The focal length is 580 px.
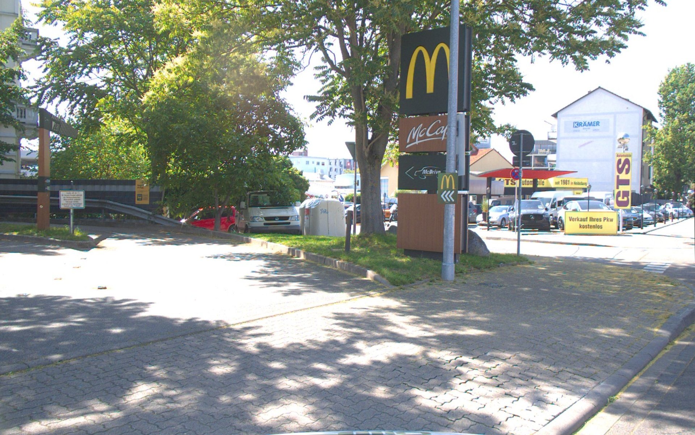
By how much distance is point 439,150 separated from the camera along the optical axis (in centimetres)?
1157

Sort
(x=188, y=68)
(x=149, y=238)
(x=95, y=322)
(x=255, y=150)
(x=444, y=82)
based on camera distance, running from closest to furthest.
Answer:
(x=95, y=322), (x=444, y=82), (x=188, y=68), (x=149, y=238), (x=255, y=150)

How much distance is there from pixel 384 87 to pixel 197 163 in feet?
27.6

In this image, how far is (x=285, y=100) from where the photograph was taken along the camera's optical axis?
877 inches

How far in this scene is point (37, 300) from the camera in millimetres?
7304

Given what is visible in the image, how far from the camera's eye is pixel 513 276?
10.6 m

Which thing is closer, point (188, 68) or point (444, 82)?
point (444, 82)

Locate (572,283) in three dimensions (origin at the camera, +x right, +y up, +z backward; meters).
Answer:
(3.81, -1.15, -10.18)

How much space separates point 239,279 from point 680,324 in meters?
6.18

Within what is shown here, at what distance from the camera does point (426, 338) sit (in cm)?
597

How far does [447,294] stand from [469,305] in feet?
2.47

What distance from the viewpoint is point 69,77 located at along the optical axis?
23.4 meters

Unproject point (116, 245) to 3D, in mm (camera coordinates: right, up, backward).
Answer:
(-5966, -769, -14726)

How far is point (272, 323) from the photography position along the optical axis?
6.40m

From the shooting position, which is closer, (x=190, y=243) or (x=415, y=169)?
(x=415, y=169)

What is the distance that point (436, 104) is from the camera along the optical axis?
11.4 m

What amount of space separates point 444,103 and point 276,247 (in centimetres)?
538

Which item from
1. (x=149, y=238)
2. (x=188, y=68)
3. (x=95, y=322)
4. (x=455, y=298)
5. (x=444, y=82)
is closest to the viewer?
(x=95, y=322)

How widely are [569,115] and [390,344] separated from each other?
7657 centimetres

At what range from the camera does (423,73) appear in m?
11.6

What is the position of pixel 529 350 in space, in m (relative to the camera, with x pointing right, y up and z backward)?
(1.72, -1.27, -5.70)

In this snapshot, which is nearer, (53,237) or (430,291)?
(430,291)

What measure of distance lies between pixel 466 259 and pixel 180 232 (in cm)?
1019
